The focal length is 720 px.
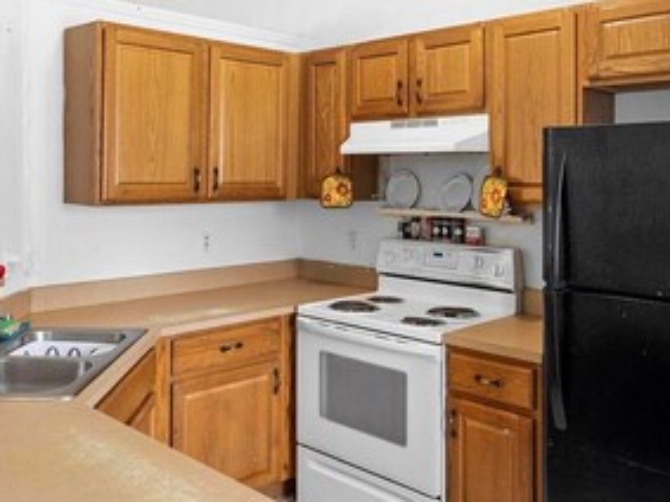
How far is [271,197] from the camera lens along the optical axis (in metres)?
3.51

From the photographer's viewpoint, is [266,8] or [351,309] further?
[266,8]

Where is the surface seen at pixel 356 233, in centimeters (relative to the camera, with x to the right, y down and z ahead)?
(10, -10, 375)

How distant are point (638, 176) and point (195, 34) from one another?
2205mm

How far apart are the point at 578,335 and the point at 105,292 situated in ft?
6.76

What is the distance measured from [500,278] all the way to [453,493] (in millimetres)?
889

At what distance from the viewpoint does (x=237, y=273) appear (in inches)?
148

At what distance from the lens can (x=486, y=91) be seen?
2874mm

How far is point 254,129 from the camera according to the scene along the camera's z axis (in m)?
3.42

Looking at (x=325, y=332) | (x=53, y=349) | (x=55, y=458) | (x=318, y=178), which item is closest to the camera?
(x=55, y=458)

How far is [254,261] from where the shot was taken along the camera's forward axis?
3864 millimetres

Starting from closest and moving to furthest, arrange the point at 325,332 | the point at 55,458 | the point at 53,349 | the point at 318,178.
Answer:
the point at 55,458
the point at 53,349
the point at 325,332
the point at 318,178

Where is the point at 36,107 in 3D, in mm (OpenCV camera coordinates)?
(-1268, -611, 2935)

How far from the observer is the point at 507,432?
246 centimetres

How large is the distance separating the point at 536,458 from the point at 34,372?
5.33 feet

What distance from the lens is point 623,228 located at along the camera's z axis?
203 centimetres

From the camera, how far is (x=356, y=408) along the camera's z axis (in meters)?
2.88

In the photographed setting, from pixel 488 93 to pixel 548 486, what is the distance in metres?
1.47

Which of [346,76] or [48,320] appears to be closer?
[48,320]

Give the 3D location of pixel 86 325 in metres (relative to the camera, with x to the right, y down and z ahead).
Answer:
(-0.94, 0.28, 2.69)

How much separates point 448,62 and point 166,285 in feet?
5.50

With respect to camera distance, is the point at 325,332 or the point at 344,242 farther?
the point at 344,242

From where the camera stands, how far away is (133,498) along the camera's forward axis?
1231 mm
